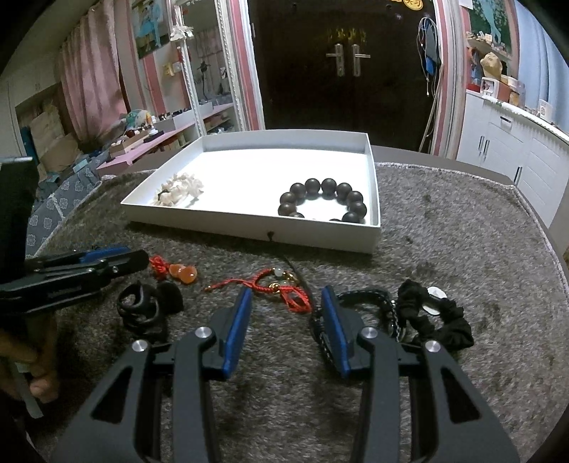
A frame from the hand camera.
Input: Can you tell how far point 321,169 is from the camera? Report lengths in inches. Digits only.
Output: 12.2
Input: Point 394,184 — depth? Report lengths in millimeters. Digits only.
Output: 270
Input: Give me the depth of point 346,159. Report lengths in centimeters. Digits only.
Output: 32.9
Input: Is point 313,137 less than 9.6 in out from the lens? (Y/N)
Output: N
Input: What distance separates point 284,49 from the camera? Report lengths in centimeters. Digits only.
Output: 125.6
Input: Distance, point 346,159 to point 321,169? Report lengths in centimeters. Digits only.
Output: 5.4
